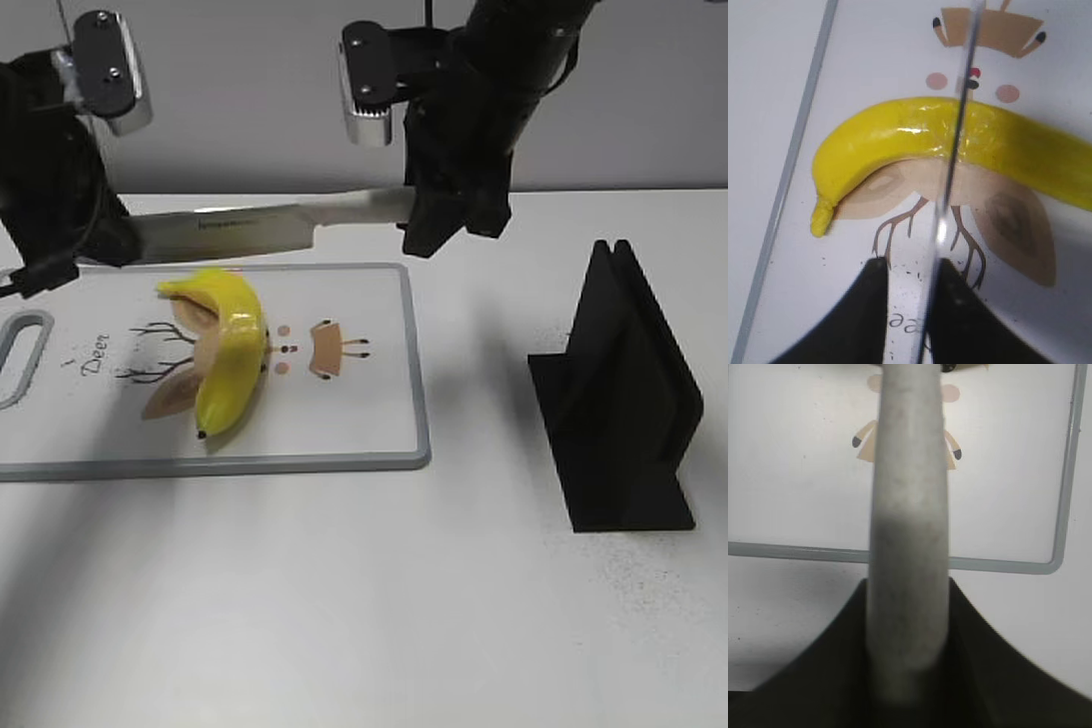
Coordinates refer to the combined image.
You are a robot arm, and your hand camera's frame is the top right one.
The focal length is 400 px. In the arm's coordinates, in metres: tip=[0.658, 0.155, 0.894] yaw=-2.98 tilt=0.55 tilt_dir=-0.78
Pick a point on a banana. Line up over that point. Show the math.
Banana: at (979, 158)
Spot straight below the gripper: (971, 256)
Gap right in the picture ~ 0.007 m
Gap up in the picture ~ 0.051 m
Picture right, in the arm's axes = (cos(yaw), sin(yaw)) = (cos(-2.98), sin(-2.98)) = (-0.987, -0.161)
Picture up, in the arm's axes = (-sin(yaw), cos(yaw)) = (0.161, -0.987)
Move = gap right * picture right + gap up * picture up = 0.007 * (-0.987, -0.161) + 0.051 * (0.161, -0.987) = (0.001, -0.051) m
Goal = tip + move = (0.658, 0.155) + (0.001, -0.051) = (0.659, 0.104) m
Distance to move = sqrt(0.001**2 + (-0.051)**2) = 0.051 m
Lined up already (within 0.02 m)? 0.051 >= 0.02, so no
